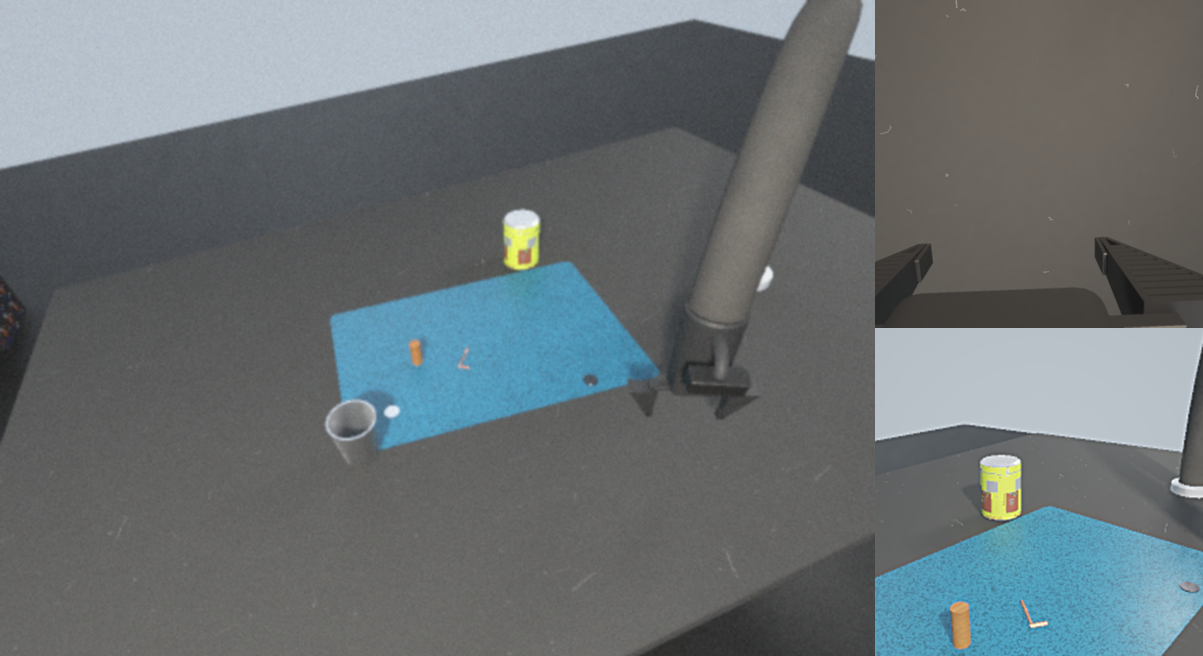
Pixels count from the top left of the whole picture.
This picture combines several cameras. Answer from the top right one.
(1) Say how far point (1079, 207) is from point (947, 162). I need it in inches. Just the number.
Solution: 4.5
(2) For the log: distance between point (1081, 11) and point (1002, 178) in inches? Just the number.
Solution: 5.5
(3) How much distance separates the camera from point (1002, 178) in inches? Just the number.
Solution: 8.7
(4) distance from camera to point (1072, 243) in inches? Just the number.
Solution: 9.2
